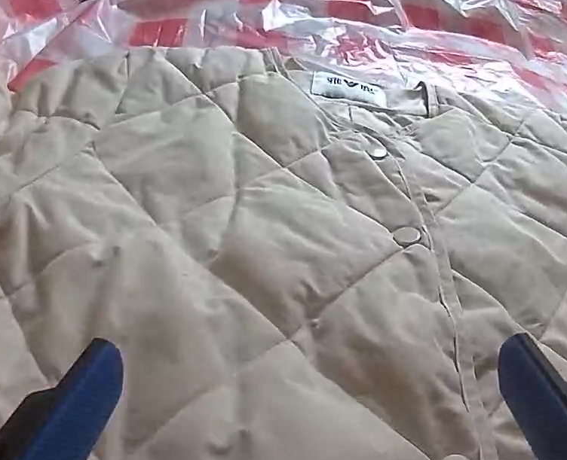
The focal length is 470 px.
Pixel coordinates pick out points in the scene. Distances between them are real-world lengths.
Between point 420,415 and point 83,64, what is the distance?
335 mm

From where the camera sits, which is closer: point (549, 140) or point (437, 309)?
point (437, 309)

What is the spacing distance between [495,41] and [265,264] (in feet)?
1.82

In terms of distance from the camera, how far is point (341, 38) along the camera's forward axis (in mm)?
489

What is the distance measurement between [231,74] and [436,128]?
0.17 metres

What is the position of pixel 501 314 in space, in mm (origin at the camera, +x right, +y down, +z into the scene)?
(110, 44, 216)

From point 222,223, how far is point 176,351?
0.269ft

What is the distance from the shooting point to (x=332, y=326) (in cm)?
19.9

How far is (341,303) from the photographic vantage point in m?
0.21

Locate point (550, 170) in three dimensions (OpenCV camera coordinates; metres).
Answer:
(0.217, -0.047, 0.332)

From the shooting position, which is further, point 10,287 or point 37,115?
point 37,115

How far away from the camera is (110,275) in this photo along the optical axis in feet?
0.66

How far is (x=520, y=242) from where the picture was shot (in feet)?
0.84

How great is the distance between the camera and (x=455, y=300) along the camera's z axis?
217mm

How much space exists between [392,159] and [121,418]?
0.24m

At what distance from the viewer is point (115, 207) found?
0.769 feet

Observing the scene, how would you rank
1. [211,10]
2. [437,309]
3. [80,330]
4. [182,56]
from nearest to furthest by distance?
[80,330] < [437,309] < [182,56] < [211,10]

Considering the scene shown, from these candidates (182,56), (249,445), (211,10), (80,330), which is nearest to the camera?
(249,445)

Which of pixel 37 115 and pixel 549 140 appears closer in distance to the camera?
pixel 37 115

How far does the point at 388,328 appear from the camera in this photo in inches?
7.86

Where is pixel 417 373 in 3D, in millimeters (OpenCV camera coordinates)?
(57, 62, 187)

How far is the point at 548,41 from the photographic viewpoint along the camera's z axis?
0.60m

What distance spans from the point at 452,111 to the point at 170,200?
0.27 metres
